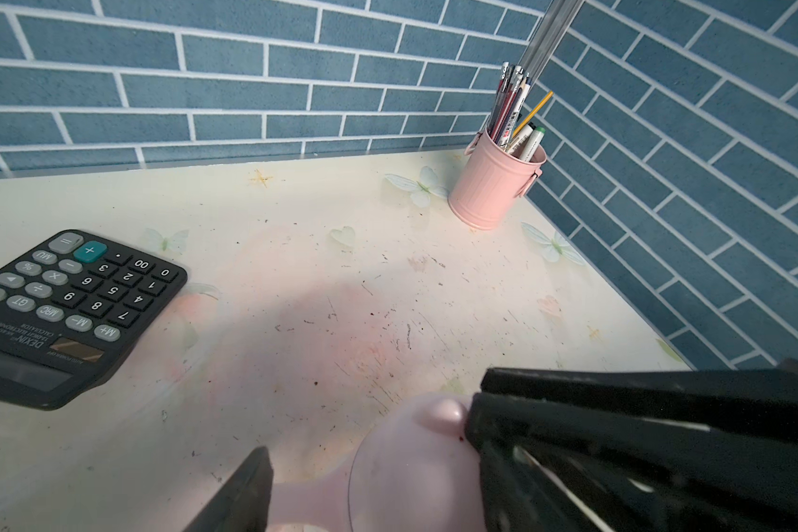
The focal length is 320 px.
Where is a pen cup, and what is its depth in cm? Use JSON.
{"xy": [497, 179], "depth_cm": 43.3}
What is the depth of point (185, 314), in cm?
28.6
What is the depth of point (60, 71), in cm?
30.7
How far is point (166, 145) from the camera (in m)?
0.402
